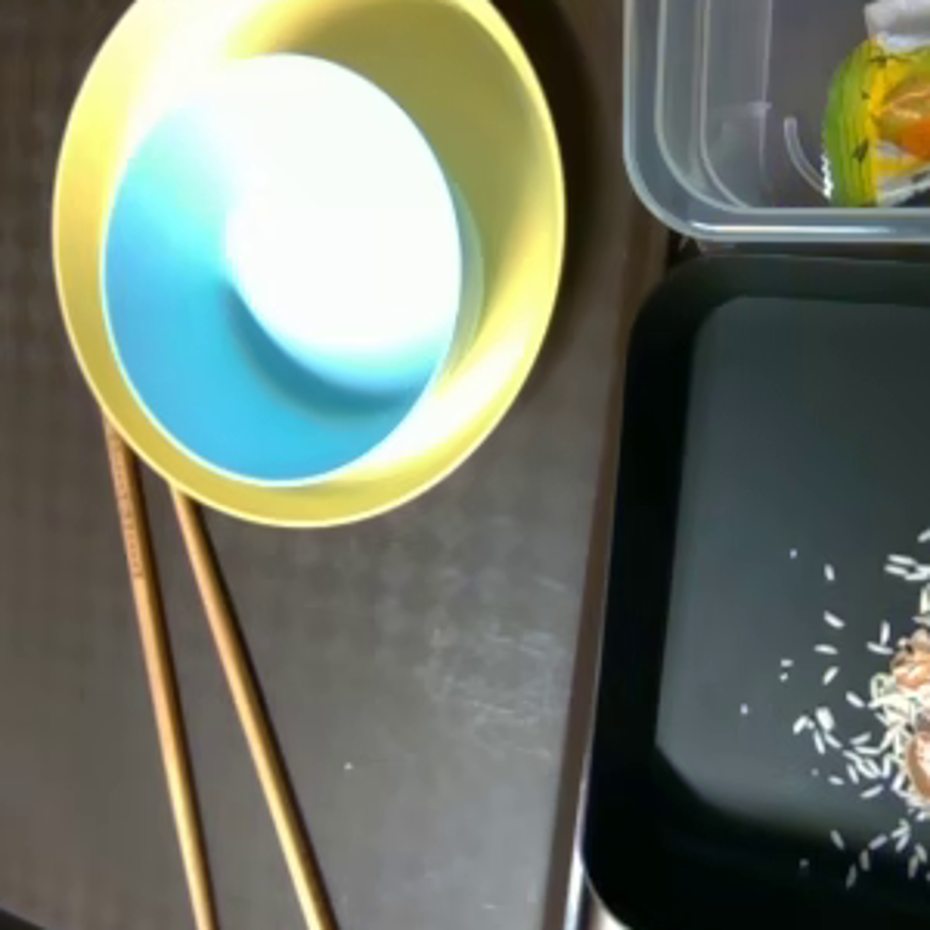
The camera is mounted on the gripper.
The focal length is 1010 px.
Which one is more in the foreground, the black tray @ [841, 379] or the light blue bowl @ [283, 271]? The black tray.
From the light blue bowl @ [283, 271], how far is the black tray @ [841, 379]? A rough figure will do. Looks like 18 cm.
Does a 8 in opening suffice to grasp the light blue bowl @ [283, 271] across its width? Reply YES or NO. YES
